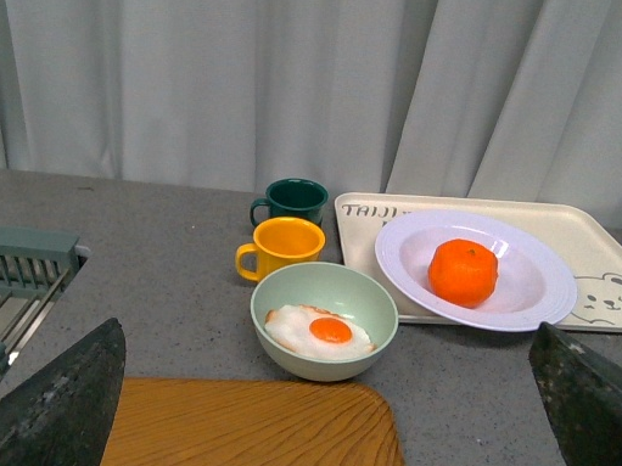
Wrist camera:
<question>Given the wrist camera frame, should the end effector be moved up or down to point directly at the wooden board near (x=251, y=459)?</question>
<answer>down</answer>
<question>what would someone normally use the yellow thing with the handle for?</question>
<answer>it's normally used for drinking things like coffee or tea.</answer>
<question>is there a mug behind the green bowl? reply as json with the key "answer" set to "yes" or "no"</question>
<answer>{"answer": "yes"}</answer>
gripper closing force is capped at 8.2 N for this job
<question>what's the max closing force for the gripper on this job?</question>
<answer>8.2 N</answer>
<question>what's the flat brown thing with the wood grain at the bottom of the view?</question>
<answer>a wooden board</answer>
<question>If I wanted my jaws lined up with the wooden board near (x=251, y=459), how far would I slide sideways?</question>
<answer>left 1.2 inches</answer>
